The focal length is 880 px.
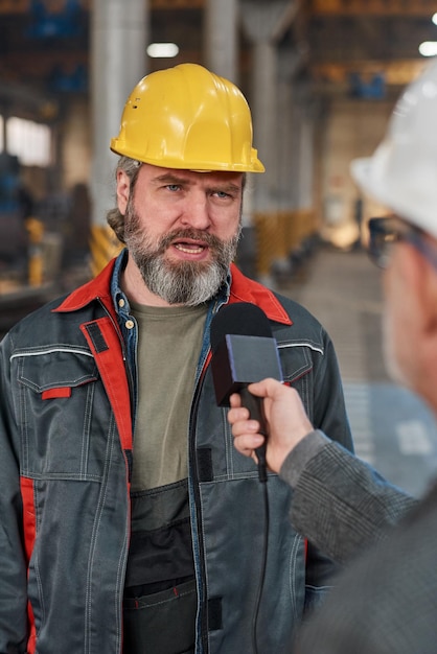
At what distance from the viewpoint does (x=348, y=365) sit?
10.9 metres

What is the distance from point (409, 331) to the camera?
1.06 metres

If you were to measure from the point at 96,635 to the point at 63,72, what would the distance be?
26.8 meters

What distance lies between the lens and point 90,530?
2086 mm

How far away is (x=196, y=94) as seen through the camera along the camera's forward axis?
2371 millimetres

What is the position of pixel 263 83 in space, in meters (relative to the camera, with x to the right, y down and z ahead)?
(0.97, -5.22, 18.92)

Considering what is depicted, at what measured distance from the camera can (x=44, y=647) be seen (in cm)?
213

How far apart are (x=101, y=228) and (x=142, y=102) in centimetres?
723

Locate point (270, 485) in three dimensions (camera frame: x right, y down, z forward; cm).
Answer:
(13, 39, 215)

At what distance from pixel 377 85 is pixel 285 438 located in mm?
28886

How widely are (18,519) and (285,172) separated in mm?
23169

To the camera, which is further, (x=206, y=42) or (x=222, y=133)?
(x=206, y=42)

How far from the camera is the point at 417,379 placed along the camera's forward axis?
108 centimetres

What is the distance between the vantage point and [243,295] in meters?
2.33

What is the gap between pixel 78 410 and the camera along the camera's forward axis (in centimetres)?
215

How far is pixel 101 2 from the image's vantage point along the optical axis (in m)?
9.65

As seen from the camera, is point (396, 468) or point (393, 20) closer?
point (396, 468)

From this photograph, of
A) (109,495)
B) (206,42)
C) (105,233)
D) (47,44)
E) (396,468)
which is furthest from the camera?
(47,44)

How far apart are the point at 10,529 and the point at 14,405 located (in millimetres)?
304

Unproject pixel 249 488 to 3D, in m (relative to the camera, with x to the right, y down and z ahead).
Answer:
(0.07, 0.39, 2.14)

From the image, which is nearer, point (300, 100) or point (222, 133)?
point (222, 133)

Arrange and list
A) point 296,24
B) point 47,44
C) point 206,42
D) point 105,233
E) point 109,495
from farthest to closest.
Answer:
point 47,44 → point 296,24 → point 206,42 → point 105,233 → point 109,495

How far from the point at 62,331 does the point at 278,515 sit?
710 mm
